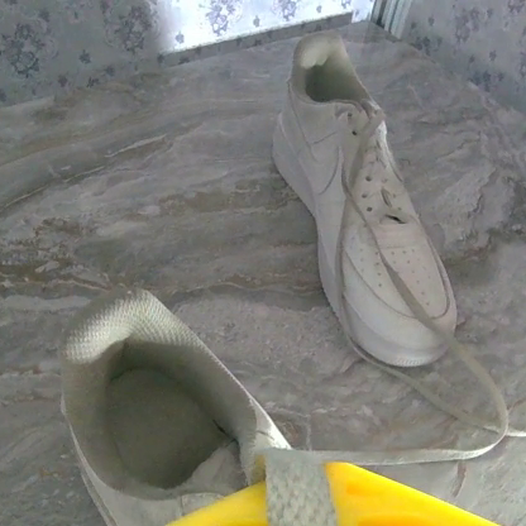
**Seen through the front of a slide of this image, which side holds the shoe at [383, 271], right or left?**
Right.

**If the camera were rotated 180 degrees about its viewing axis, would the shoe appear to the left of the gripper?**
Yes.

